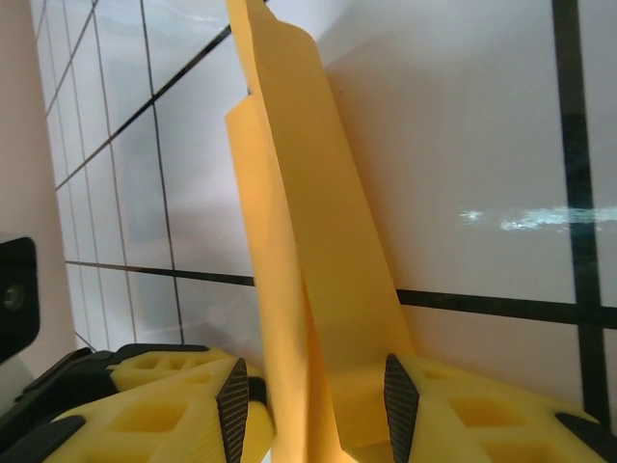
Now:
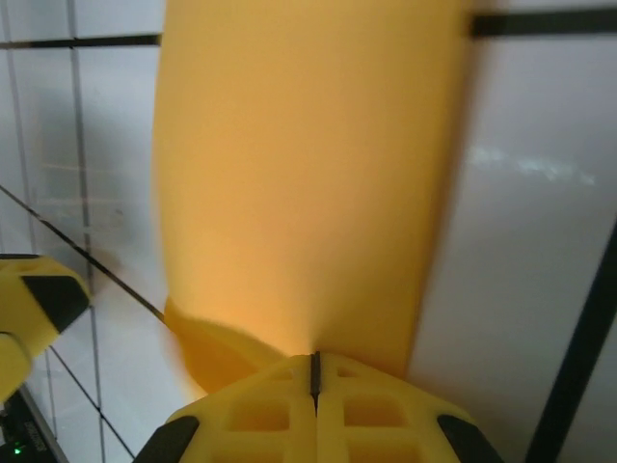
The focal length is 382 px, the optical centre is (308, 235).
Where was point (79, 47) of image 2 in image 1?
[178, 277]
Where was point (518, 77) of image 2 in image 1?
[485, 337]
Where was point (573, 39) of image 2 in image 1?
[510, 317]
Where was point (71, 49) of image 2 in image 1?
[172, 277]
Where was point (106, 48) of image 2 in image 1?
[198, 280]
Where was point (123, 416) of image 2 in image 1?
out of view
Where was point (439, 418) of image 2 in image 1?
on the gripper
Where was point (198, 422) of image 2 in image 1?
on the gripper
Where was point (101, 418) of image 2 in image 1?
out of view
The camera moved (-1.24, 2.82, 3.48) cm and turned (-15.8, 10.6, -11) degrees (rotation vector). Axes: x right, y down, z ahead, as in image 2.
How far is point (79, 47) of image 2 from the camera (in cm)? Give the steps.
Match in image 1: (178, 277)
Lens distortion: small
Without the rotation = (178, 277) rotated by (15.8, -10.6, 11) degrees = (94, 134)
Parallax in y = 134 - 47 = 87 px
Pixels from centre = 134 - 235 = -101 px
Depth = (focal length * move down - pixels from centre * move ahead) / parallax = (382 * 2.82 - (-101) * 3.48) / 87 = (1077.24 - (-351.48)) / 87 = 1428.72 / 87 = 16.4 cm
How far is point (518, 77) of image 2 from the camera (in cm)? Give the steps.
Match in image 1: (485, 337)
Lens distortion: small
Without the rotation = (485, 337) rotated by (15.8, -10.6, 11) degrees = (389, 249)
Parallax in y = 249 - 77 = 172 px
Pixels from centre = 249 - 235 = 14 px
Depth = (focal length * move down - pixels from centre * move ahead) / parallax = (382 * 2.82 - 14 * 3.48) / 172 = (1077.24 - 48.72) / 172 = 1028.52 / 172 = 6.0 cm
